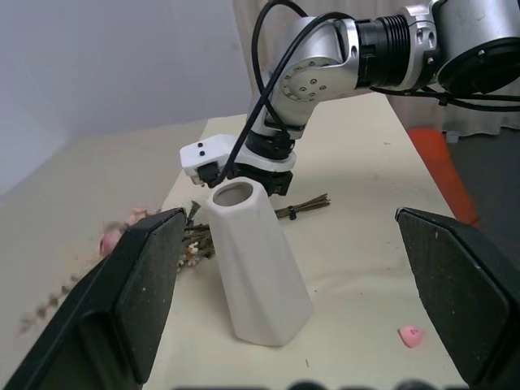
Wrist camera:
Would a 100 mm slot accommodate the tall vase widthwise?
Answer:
yes
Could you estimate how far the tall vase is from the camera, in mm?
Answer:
254 mm
